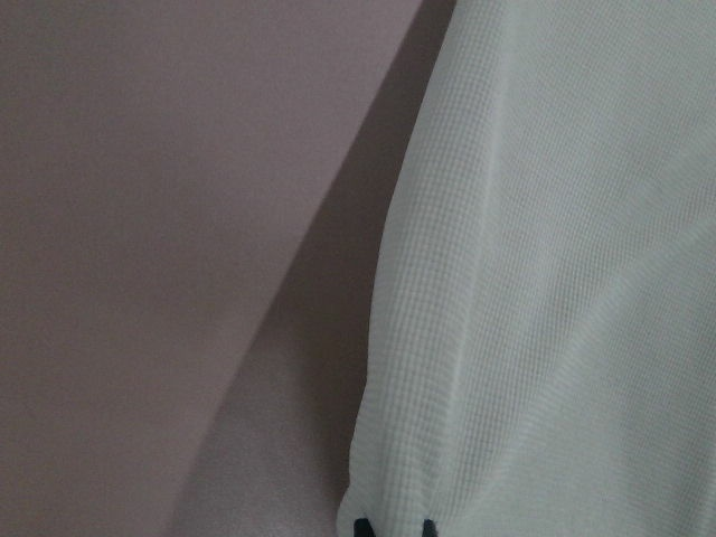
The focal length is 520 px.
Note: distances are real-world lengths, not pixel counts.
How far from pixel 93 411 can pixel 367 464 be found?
0.304ft

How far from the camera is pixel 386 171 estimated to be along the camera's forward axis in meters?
0.20

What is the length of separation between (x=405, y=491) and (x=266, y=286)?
8.3cm

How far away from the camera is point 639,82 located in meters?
0.23

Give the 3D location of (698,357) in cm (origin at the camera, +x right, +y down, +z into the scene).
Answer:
(16.0, 4.0, 24.3)

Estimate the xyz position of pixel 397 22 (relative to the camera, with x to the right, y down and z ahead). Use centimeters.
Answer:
(1.5, -9.6, 20.0)

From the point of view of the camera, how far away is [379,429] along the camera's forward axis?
158 millimetres

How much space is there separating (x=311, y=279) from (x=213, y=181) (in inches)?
1.93

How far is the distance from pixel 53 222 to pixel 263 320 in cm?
7.6

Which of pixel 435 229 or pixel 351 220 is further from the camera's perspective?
pixel 351 220

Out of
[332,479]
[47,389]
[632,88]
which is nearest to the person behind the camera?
[47,389]

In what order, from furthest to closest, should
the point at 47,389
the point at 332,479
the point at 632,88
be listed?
the point at 632,88 > the point at 332,479 > the point at 47,389

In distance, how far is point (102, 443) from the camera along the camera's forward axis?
0.570 feet

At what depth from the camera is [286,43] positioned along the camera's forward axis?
18.9 centimetres

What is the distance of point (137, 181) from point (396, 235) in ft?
0.29

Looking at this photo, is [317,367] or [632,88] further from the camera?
[632,88]

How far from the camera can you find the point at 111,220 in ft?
0.57

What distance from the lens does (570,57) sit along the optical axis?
0.22 m

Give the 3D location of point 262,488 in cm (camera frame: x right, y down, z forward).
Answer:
(-3.5, 7.8, 18.8)

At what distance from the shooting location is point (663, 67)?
9.38 inches

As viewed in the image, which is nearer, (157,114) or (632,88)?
(157,114)

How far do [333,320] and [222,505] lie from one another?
0.249 ft

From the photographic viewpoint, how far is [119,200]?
0.17 m
